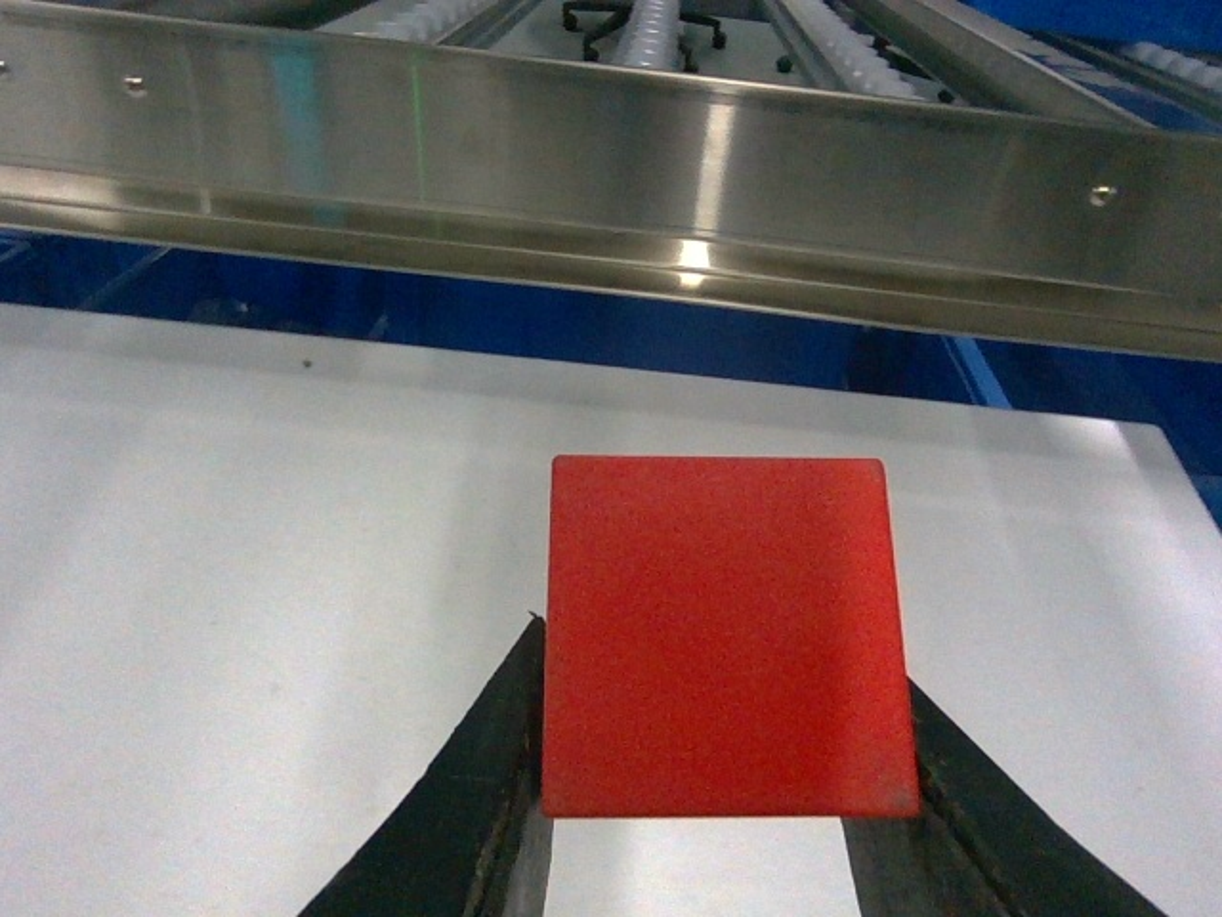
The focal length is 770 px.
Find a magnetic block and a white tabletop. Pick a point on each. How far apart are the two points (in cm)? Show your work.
Magnetic block: pixel (722, 574), depth ≈ 7.8 cm
White tabletop: pixel (249, 574), depth ≈ 33.9 cm
Offset in the image plane ≈ 18.2 cm
Depth offset = 33.9 − 7.8 = 26.1 cm
Total distance = √(offset in the image plane² + depth offset²) = √(18.2² + 26.1²) = 31.8 cm
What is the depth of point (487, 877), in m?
0.063
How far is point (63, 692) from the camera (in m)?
0.298
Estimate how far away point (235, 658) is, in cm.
31.2
